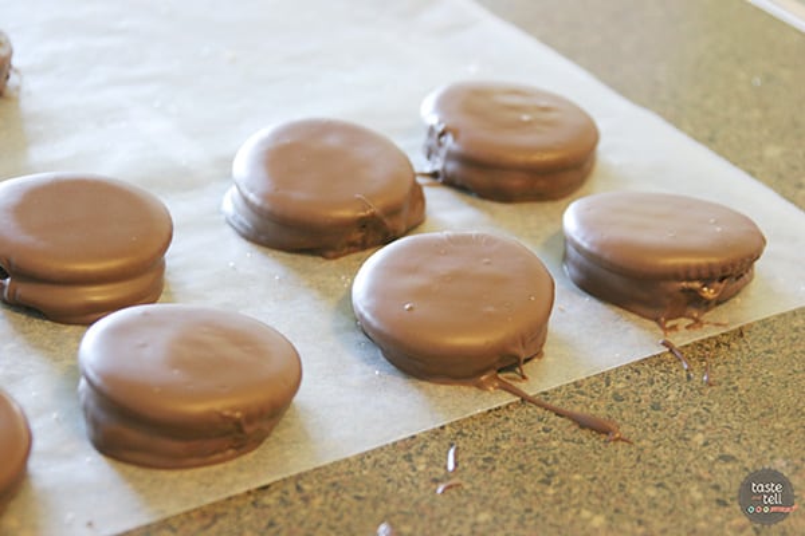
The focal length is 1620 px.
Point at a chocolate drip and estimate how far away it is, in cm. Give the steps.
Position in the image: (557, 410)
Opposite edges: (480, 378), (631, 440)
Size in the image = √((631 - 480)² + (440 - 378)²) = 163 px
Physical size ≈ 3.9 cm
Depth = focal length · physical size / size in the image = 1620 · 3.9 / 163 = 38.8 cm
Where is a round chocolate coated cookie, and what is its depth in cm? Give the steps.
Position in the image: (183, 385)
Opposite edges: (81, 387), (301, 377)
Size in the image = √((301 - 81)² + (387 - 377)²) = 220 px
Physical size ≈ 5.0 cm
Depth = focal length · physical size / size in the image = 1620 · 5.0 / 220 = 36.8 cm
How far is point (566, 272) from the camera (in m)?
0.45
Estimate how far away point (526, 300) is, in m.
0.41
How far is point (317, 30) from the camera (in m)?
0.57
